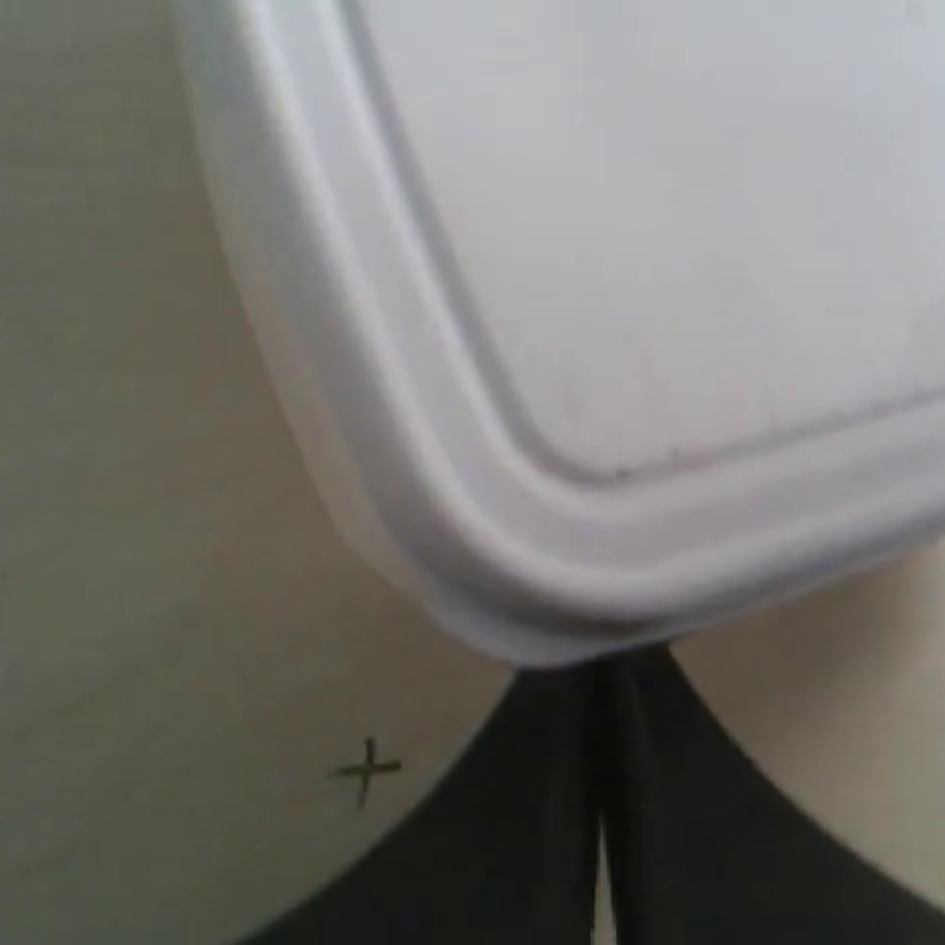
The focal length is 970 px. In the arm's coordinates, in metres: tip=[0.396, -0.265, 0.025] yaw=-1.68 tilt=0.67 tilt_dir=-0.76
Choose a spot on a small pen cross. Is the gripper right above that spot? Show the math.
Small pen cross: at (369, 768)
Where the gripper would land: (483, 662)
Offset right in the image ≈ -0.018 m
Offset up in the image ≈ -0.014 m
Image right, in the arm's axes = (cos(yaw), sin(yaw)) = (cos(-1.68), sin(-1.68)) = (-0.109, -0.994)
Image up, in the arm's axes = (-sin(yaw), cos(yaw)) = (0.994, -0.109)
Move = offset right × image right + offset up × image up = -0.018 × (-0.109, -0.994) + (-0.014) × (0.994, -0.109) = (-0.012, 0.019) m
Goal = tip + move = (0.396, -0.265) + (-0.012, 0.019) = (0.384, -0.246) m
Length of the move = √((-0.012)² + 0.019²) = 0.022 m
Lined up (within 0.02 m)? 0.022 ≥ 0.02, so no
